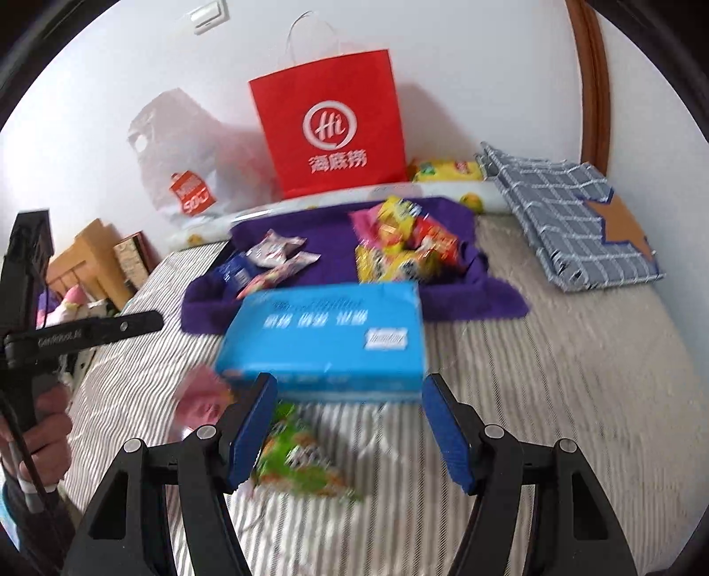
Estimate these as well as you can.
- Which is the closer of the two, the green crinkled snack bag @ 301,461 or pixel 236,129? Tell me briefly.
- Closer: the green crinkled snack bag @ 301,461
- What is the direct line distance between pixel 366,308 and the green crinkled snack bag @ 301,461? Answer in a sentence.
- I'd say 4.5 in.
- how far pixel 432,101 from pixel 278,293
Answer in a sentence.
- I'd say 19.1 in.
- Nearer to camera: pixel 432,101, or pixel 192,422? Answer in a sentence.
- The nearer one is pixel 192,422.
